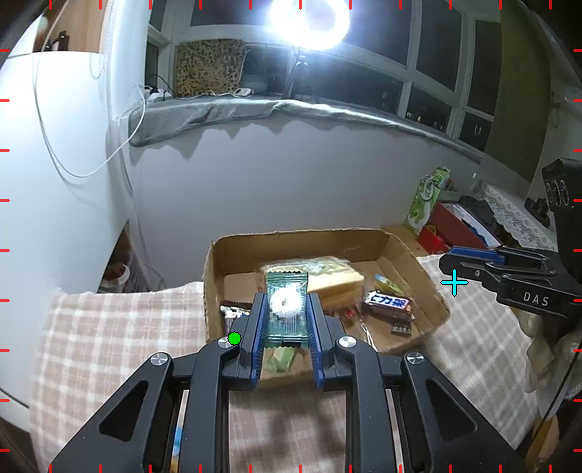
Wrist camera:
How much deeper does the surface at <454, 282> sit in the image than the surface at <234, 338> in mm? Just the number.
241
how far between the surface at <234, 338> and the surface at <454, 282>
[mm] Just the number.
407
